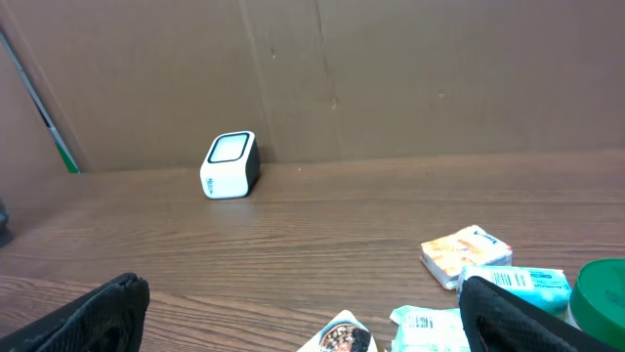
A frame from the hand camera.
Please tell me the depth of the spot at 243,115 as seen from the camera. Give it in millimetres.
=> 682
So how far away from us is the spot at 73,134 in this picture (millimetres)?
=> 870
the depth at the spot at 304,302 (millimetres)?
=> 332
